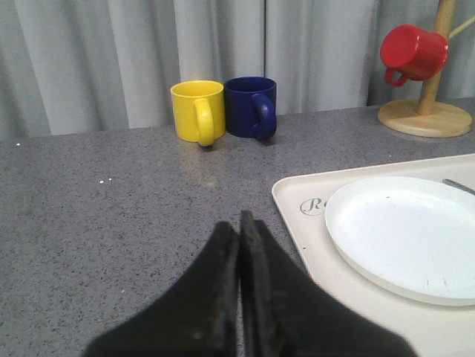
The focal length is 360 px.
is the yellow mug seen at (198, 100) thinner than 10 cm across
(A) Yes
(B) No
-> A
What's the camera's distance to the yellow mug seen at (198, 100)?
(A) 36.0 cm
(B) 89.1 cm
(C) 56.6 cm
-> C
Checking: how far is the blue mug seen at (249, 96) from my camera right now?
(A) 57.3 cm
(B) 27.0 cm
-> A
